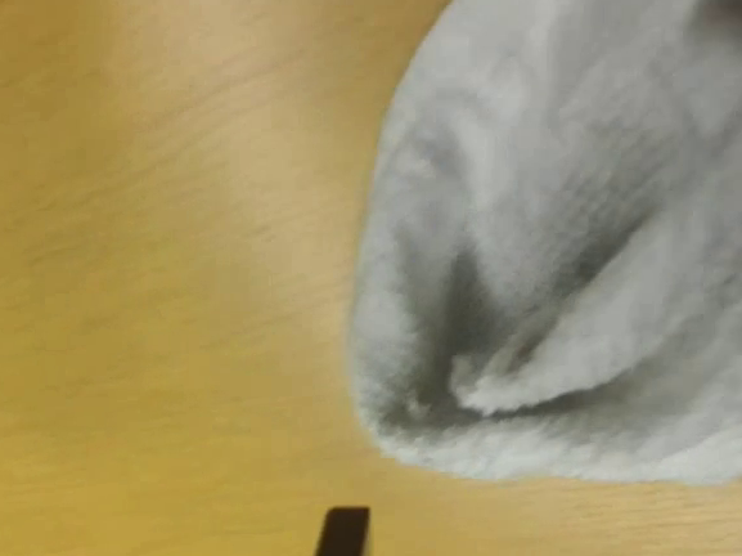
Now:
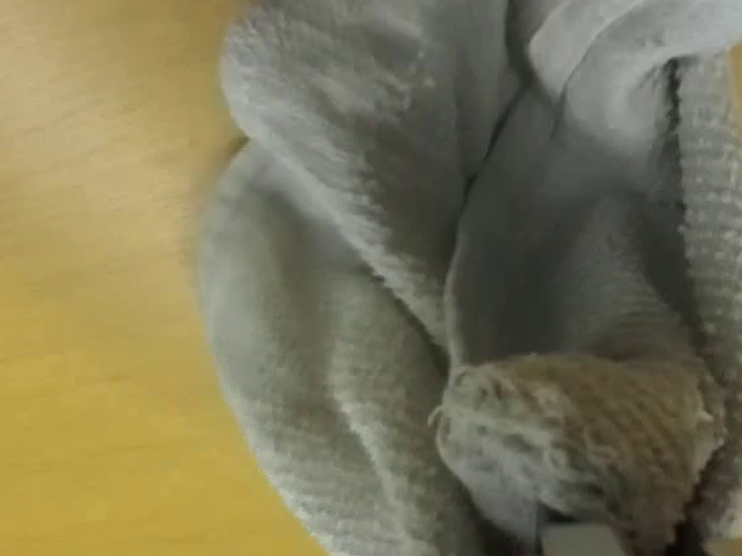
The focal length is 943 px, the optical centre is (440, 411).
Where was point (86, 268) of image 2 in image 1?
[327, 444]
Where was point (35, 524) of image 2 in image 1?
out of view
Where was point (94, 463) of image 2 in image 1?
out of view
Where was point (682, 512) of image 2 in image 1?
on the gripper
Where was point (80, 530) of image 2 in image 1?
out of view
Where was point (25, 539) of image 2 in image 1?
out of view
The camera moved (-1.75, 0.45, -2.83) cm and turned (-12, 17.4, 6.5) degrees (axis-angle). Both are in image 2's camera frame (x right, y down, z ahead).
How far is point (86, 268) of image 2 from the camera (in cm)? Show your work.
In image 1: (327, 444)
Lens distortion: small
Corrected for the turn = (327, 444) rotated by (12, -17.4, -6.5) degrees = (4, 269)
Disparity in x = 4 − 86 = -82 px
Pixels from centre = 4 − 440 = -436 px
Depth = (focal length × move right − pixels from centre × move ahead) ÷ disparity = (943 × (-1.75) − (-436) × (-2.83)) ÷ (-82) = (-1650.25 − 1233.88) ÷ (-82) = -2884.13 ÷ (-82) = 35.2 cm
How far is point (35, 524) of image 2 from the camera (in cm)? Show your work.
In image 1: out of view, so can't triangulate
Estimated depth ≈ 47.6 cm
